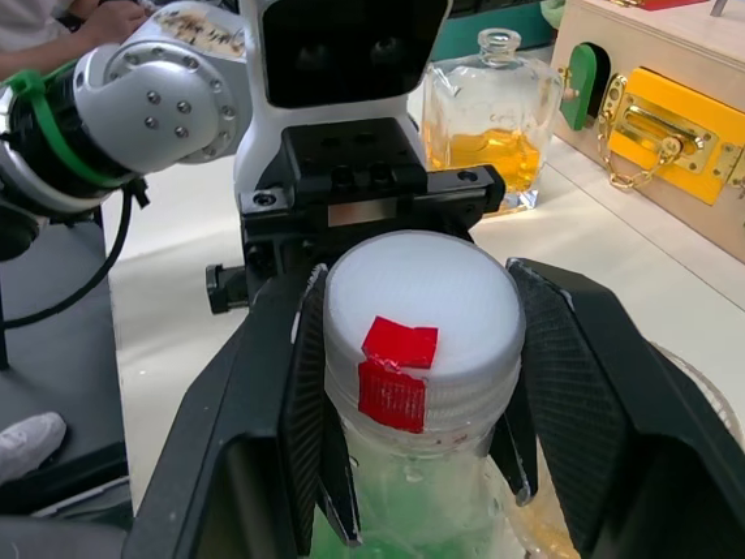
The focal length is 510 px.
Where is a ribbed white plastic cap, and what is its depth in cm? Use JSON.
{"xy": [414, 279], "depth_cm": 9.2}
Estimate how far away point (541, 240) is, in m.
0.40
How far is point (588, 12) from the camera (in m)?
0.45
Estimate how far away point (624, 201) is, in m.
0.44
